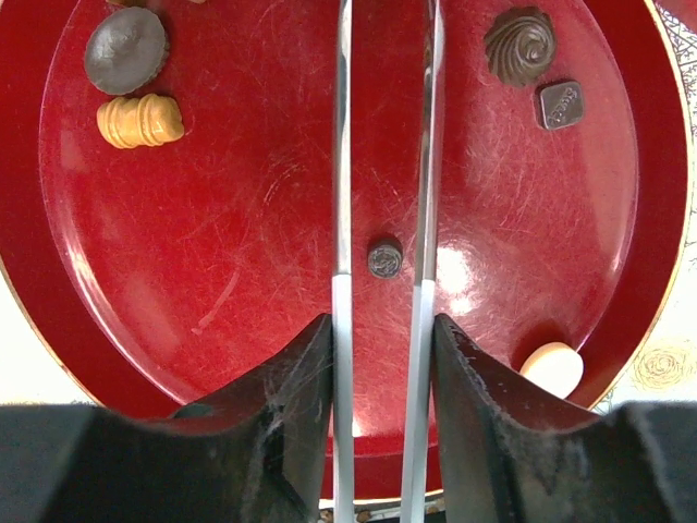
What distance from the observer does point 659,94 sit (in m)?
0.175

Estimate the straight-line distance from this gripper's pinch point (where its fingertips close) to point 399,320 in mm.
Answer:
94

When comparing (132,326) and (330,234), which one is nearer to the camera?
(330,234)

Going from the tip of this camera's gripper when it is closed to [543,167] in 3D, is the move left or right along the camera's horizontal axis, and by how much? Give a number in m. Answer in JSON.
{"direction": "right", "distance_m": 0.076}

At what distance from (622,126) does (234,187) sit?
0.175 m

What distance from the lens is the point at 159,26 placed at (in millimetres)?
188

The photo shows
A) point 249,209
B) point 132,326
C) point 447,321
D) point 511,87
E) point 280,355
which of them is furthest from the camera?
point 132,326

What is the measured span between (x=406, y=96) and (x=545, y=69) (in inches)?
2.24

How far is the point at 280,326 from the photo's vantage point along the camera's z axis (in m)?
0.249

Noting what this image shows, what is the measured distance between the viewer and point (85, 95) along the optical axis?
214 mm

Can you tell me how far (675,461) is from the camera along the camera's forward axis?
0.030 m

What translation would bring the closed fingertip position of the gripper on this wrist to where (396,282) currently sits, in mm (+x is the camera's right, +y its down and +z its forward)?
(13, -9, 85)

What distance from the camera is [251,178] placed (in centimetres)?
22.2

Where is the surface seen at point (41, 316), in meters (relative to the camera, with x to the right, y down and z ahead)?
(-0.147, 0.027, 0.236)

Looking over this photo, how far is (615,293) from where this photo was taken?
0.218 m

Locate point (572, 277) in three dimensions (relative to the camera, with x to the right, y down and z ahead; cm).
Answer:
(10.9, 0.8, 22.2)

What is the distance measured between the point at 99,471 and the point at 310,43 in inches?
7.66

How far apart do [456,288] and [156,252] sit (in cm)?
15.0

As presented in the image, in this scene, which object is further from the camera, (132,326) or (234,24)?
(132,326)

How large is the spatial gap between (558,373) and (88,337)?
9.36 inches

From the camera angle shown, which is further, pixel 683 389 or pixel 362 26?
pixel 683 389

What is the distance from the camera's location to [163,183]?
22.7 cm

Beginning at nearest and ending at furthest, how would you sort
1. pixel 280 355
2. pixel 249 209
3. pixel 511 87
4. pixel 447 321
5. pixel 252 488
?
pixel 252 488, pixel 280 355, pixel 447 321, pixel 511 87, pixel 249 209

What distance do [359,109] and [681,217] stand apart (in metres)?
0.142

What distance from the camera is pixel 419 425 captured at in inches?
5.04

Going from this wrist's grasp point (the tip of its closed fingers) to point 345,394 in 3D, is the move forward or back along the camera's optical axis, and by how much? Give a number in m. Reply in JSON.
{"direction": "back", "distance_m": 0.020}

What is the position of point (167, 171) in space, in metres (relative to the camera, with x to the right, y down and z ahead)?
(-0.083, -0.041, 0.225)
